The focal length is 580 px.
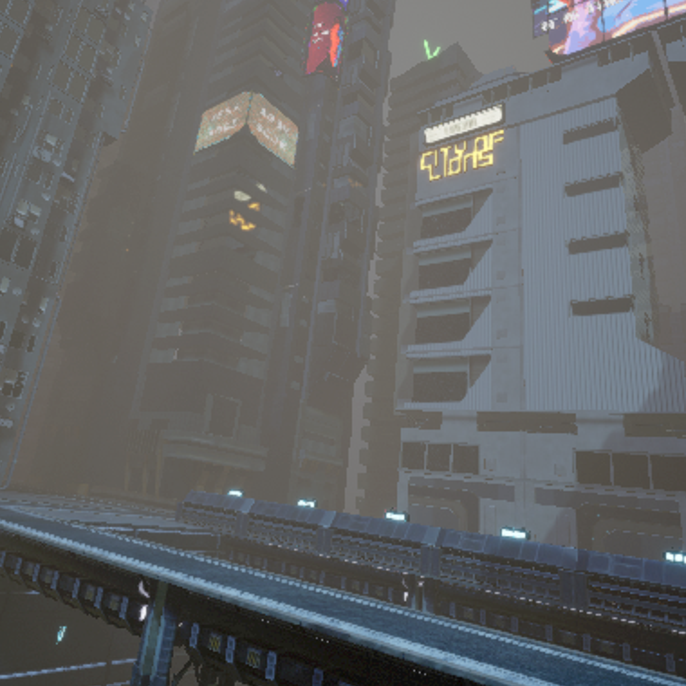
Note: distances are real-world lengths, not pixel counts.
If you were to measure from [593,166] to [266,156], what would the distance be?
34.0 meters

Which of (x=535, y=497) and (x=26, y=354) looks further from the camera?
(x=535, y=497)

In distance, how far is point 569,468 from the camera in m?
50.4

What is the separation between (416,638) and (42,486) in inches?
2144

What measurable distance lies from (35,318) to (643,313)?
51.1 meters

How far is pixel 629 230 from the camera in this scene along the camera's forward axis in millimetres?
53292

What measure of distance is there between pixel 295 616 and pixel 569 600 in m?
15.1

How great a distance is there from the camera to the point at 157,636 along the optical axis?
1641cm

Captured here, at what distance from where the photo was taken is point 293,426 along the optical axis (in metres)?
60.0

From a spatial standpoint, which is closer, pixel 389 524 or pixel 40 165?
pixel 389 524

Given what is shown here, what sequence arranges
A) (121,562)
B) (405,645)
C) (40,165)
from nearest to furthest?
(405,645) < (121,562) < (40,165)

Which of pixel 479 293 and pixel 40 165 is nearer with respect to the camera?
pixel 40 165

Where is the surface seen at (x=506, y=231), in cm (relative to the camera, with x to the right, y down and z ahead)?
(1612, -1147, 5892)

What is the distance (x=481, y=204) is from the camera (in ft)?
203

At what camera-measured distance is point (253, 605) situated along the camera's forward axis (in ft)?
46.2

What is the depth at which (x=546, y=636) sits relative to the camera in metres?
25.1

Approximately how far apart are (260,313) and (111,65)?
28227 mm

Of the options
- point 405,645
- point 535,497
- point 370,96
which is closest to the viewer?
point 405,645

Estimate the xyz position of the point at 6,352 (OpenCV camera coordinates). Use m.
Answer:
(-24.37, 0.64, 39.83)

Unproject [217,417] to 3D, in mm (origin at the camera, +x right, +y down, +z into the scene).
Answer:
(-12129, 6827, 55099)

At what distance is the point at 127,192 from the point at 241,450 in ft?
103

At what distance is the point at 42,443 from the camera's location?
2411 inches

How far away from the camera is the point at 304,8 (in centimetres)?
7149
